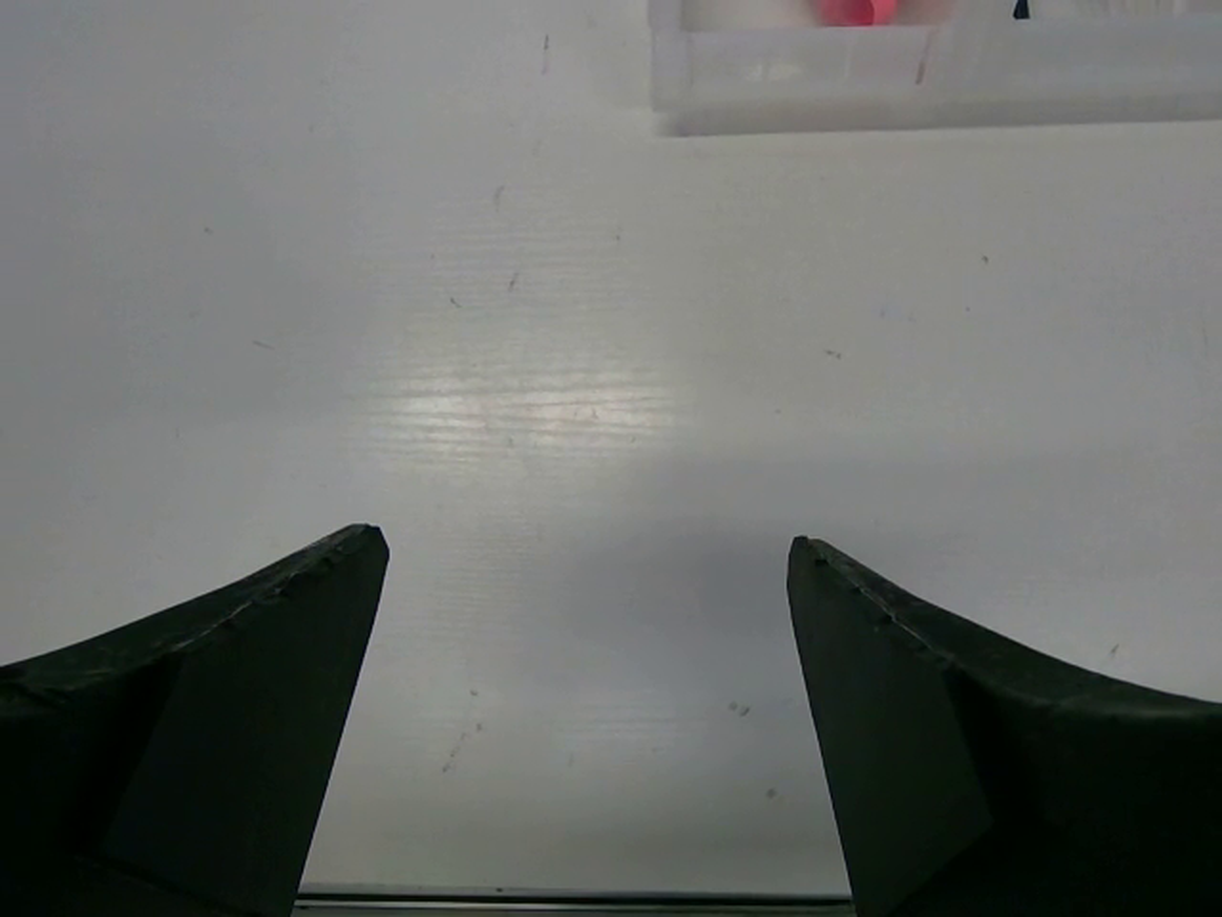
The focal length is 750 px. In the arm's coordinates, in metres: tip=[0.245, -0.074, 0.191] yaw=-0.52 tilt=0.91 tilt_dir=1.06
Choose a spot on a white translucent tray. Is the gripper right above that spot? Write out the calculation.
White translucent tray: at (745, 65)
Going straight down, the gripper lands at: (604, 515)
Gap right in the picture ≈ 0.054 m
Gap up in the picture ≈ 0.174 m
Picture right, in the arm's axes = (cos(yaw), sin(yaw)) = (cos(-0.52), sin(-0.52)) = (0.868, -0.497)
Picture up, in the arm's axes = (-sin(yaw), cos(yaw)) = (0.497, 0.868)
Move = gap right * picture right + gap up * picture up = 0.054 * (0.868, -0.497) + 0.174 * (0.497, 0.868) = (0.133, 0.124) m
Target = tip + move = (0.245, -0.074) + (0.133, 0.124) = (0.378, 0.050) m
Length of the move = sqrt(0.133^2 + 0.124^2) = 0.182 m
Lined up (within 0.02 m)? 0.182 >= 0.02, so no
